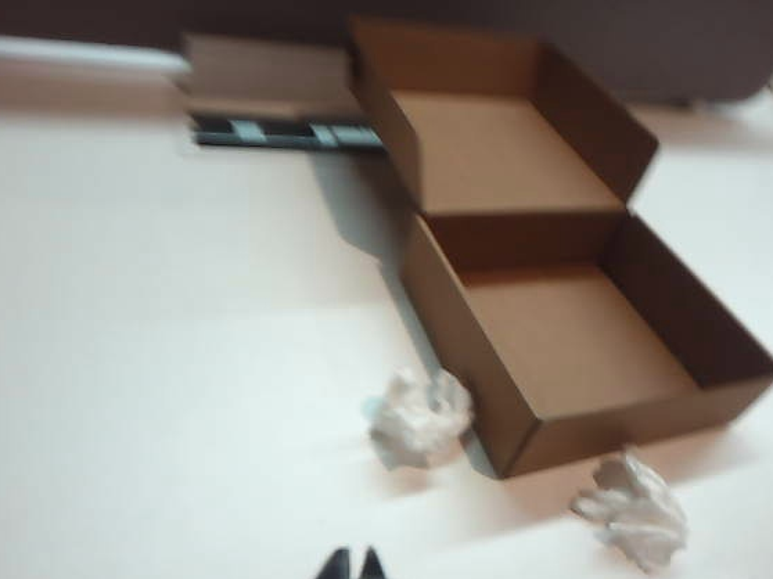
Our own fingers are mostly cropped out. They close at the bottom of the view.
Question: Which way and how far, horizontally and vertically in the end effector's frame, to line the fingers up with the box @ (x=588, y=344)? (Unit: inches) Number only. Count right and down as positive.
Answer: 5.4, 6.7

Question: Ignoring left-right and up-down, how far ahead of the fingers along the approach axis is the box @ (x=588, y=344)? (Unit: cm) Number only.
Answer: 35.3

